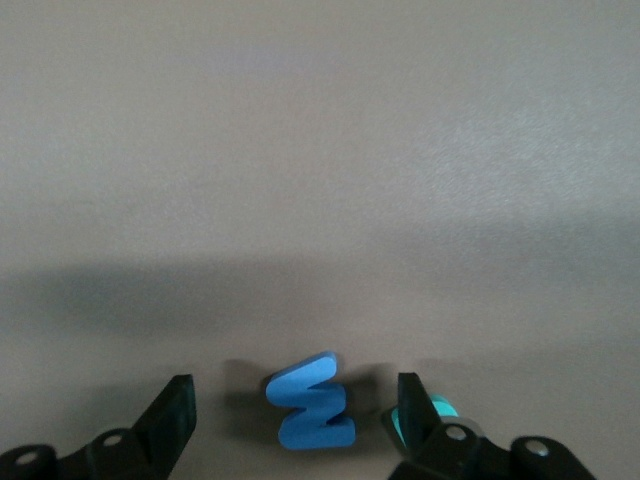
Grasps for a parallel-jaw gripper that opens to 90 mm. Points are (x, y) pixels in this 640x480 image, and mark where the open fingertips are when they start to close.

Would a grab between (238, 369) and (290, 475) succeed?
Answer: No

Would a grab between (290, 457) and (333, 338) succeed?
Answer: Yes

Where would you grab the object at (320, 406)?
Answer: [[295, 341], [324, 459]]

